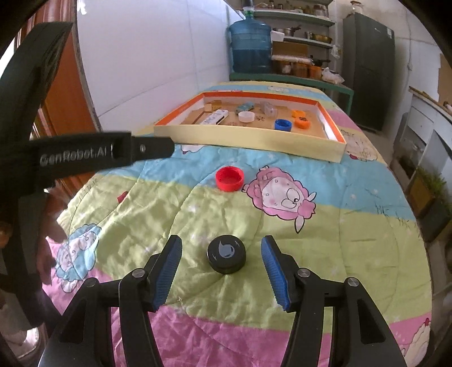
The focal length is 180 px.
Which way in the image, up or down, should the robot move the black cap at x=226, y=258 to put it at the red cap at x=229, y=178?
up

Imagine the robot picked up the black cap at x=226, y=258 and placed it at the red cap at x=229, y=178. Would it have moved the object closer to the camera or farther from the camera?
farther

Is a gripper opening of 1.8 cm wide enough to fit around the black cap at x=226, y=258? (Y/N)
N

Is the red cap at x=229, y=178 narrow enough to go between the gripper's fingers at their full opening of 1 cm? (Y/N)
N

